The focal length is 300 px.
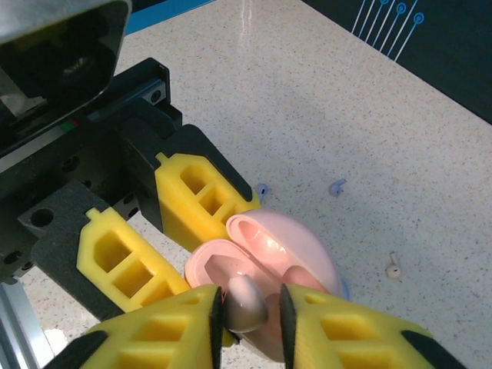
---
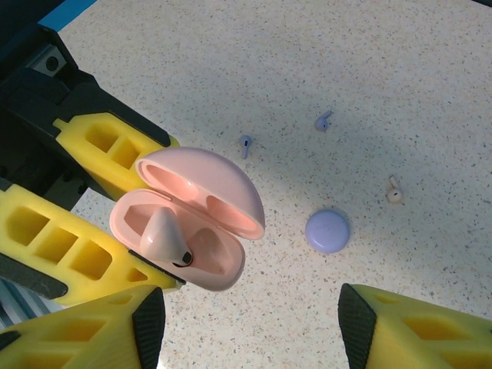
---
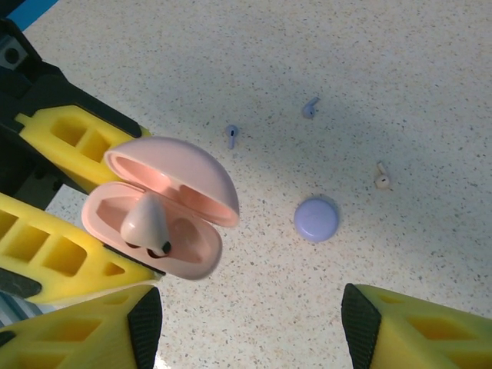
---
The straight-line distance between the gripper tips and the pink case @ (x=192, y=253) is 1 inch.
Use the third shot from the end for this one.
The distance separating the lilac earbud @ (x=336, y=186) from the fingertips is 14 inches.
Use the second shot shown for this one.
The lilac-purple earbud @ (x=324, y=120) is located 13 inches from the end effector's fingertips.
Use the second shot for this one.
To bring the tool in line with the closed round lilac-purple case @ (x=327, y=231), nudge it right.
